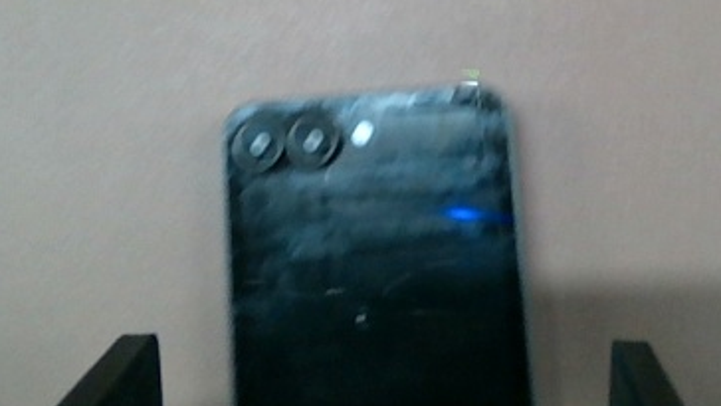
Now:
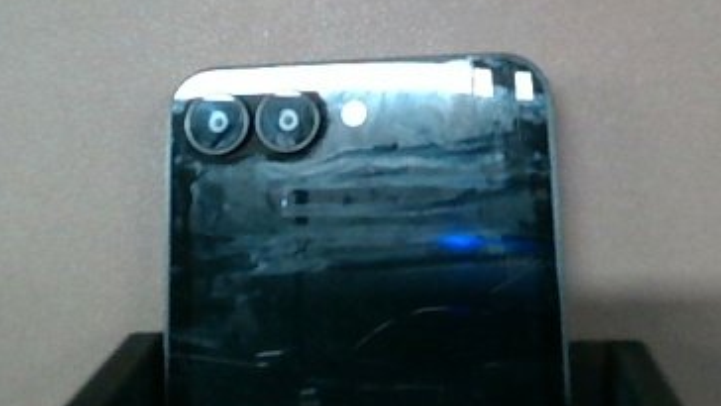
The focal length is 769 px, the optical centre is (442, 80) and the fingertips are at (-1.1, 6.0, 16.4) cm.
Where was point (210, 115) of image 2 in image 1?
[254, 139]
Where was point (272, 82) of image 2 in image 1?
[300, 109]
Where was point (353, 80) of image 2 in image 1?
[362, 104]
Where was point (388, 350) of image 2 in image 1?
[393, 314]
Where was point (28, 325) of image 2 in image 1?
[115, 302]
